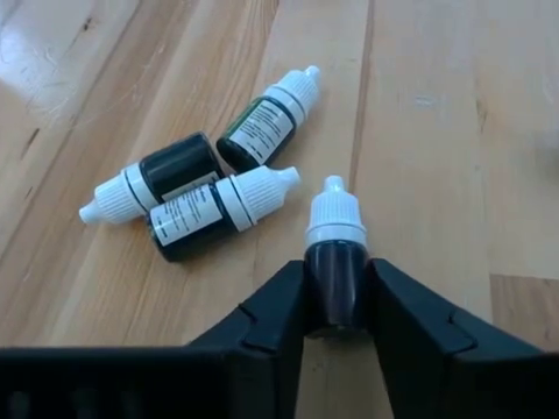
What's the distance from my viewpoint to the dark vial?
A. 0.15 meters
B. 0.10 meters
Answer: B
